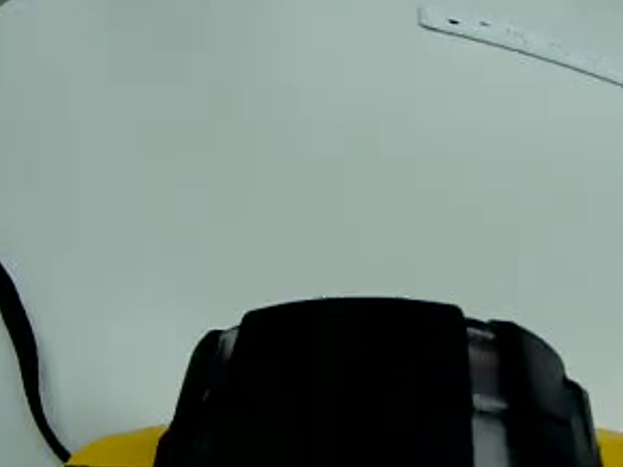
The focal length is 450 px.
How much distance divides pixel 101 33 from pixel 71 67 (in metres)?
0.055

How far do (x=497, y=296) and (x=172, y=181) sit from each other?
149 millimetres

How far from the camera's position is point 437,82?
0.903 ft

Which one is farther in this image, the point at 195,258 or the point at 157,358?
the point at 195,258

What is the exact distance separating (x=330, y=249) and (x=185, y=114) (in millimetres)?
117

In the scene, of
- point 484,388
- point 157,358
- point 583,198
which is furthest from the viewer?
point 583,198

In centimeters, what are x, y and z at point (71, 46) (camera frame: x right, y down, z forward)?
(-18.8, -13.7, 28.5)

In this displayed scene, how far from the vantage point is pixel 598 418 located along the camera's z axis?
130mm

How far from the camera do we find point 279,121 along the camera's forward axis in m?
0.232

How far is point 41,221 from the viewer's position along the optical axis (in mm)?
178

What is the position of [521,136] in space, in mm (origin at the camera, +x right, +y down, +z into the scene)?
(124, -59, 244)

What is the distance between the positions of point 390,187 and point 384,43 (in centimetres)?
15.8

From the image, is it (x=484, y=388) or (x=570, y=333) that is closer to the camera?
(x=484, y=388)

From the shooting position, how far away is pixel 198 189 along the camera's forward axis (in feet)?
0.641

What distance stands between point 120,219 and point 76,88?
0.414 ft

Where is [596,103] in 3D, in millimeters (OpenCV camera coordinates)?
(220, -104, 291)

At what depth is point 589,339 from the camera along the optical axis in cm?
15.3

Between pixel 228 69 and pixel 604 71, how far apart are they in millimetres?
340

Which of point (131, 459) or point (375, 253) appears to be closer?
point (131, 459)

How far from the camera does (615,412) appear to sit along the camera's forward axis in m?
0.132

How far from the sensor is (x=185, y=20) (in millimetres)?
315

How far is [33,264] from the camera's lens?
0.163m

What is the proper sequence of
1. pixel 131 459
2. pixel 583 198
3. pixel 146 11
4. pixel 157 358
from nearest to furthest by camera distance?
pixel 131 459 < pixel 157 358 < pixel 583 198 < pixel 146 11
